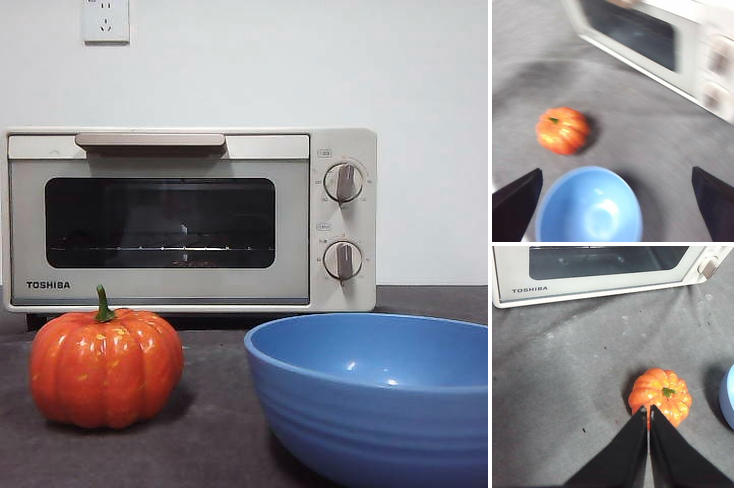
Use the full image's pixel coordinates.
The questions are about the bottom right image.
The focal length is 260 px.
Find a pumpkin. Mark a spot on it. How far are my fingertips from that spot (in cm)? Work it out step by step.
Where the fingertips would meet: at (650, 413), depth ~ 12.3 cm
Pumpkin: at (660, 394), depth ~ 33.3 cm
Ahead = object depth - fingertip depth = 33.3 - 12.3 = 21.0 cm
Right of the fingertips ~ 1.4 cm
Down from the fingertips ~ 2.7 cm
Distance = sqrt(ahead**2 + right**2 + down**2) = sqrt(21.0**2 + 1.4**2 + 2.7**2) = 21.2 cm
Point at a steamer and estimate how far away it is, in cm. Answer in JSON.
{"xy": [598, 253], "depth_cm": 44.4}
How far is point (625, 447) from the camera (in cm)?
8.4
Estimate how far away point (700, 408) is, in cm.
40.5
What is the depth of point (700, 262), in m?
0.434
